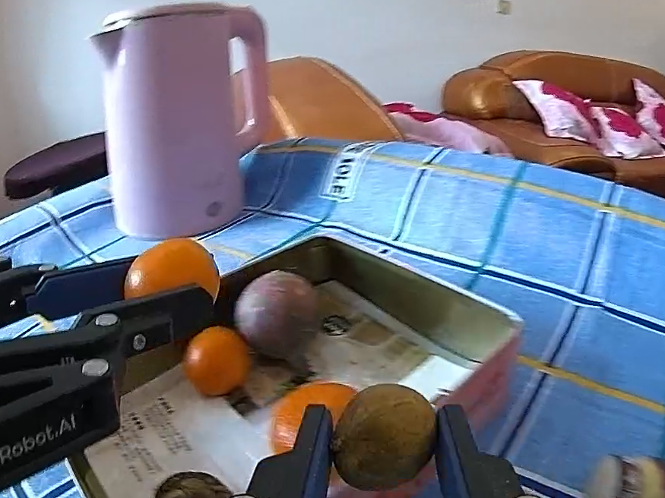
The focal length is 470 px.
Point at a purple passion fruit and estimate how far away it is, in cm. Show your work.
Location: (275, 314)
Endpoints: (256, 350), (299, 276)
Apparent size = sqrt((299 - 256)**2 + (350 - 276)**2) = 86 px
Real size ~ 4.5 cm
Distance from the camera = focal length * real size / apparent size = 470 * 4.5 / 86 = 24.6 cm
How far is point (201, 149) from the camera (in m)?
0.385
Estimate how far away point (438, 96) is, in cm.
242.1
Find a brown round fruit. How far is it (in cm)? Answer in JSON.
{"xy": [383, 437], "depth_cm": 10.9}
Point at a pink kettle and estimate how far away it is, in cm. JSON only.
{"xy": [180, 121], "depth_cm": 36.1}
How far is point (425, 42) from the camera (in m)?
2.231
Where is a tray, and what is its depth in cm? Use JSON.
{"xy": [480, 329], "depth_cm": 23.8}
